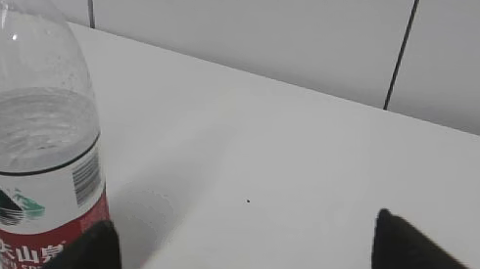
> Checking alignment with the bottle @ <29, 126>: does the arm go left or right?
[A] right
[B] left
[B]
